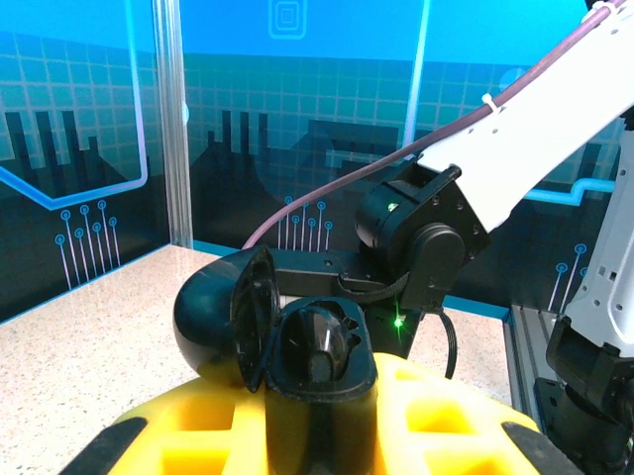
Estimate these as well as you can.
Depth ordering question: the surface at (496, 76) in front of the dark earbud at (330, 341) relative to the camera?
no

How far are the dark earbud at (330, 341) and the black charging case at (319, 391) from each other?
~8 mm

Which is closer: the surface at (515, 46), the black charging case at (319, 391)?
the black charging case at (319, 391)

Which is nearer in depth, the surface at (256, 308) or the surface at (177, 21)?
the surface at (256, 308)

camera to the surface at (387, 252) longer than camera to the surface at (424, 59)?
no

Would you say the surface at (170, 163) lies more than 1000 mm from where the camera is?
no

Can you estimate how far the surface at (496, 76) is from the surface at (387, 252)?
~512 mm

